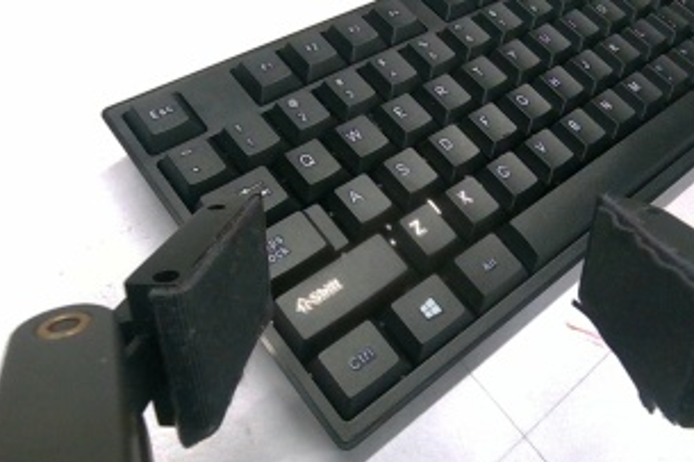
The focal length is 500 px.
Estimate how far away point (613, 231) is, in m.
0.095
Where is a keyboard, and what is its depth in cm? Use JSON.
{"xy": [431, 126], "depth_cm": 16.6}
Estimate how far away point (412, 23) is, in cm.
18.6
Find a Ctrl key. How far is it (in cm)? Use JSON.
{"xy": [358, 367], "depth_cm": 12.5}
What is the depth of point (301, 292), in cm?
13.1
